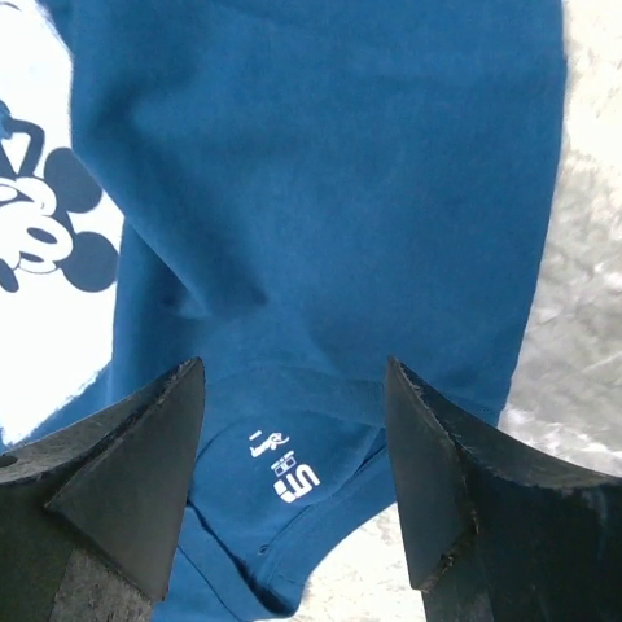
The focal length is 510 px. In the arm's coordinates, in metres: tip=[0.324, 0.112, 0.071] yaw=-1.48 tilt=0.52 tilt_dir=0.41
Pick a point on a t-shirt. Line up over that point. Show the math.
T-shirt: at (327, 174)
Going straight down, the gripper lands at: (322, 305)
Gap right in the picture ~ 0.001 m
Gap up in the picture ~ 0.049 m
Picture right, in the arm's axes = (cos(yaw), sin(yaw)) = (cos(-1.48), sin(-1.48)) = (0.091, -0.996)
Picture up, in the arm's axes = (-sin(yaw), cos(yaw)) = (0.996, 0.091)
Move = gap right * picture right + gap up * picture up = 0.001 * (0.091, -0.996) + 0.049 * (0.996, 0.091) = (0.049, 0.003) m
Target = tip + move = (0.324, 0.112) + (0.049, 0.003) = (0.373, 0.115) m
Distance to move = sqrt(0.049**2 + 0.003**2) = 0.049 m
Lined up to begin with (within 0.02 m)? 0.049 >= 0.02, so no
